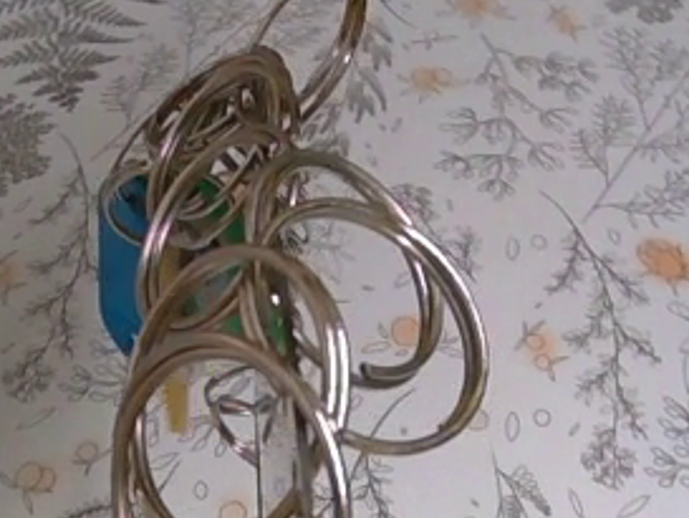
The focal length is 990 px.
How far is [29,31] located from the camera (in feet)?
1.517

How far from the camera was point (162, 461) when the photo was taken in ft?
1.063

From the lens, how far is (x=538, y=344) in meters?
0.360

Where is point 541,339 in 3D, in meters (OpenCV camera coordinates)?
(0.071, 0.030, 0.362)

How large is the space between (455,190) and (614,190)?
2.56 inches

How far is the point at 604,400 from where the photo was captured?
346 mm

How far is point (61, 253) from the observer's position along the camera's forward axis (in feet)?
1.242

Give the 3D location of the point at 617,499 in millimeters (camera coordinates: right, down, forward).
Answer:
(89, 79, 322)

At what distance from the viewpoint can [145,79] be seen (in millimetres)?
443

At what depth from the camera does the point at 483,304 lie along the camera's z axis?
1.217 ft

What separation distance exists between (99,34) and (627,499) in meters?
0.310

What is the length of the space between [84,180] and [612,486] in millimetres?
237

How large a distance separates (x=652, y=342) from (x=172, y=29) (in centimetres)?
25.8

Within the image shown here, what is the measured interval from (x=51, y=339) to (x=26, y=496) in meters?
0.063

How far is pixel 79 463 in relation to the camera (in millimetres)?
322

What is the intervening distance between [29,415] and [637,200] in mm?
251

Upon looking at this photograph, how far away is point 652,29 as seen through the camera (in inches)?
18.80

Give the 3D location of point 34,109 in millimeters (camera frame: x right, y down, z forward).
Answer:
(-136, -65, 429)
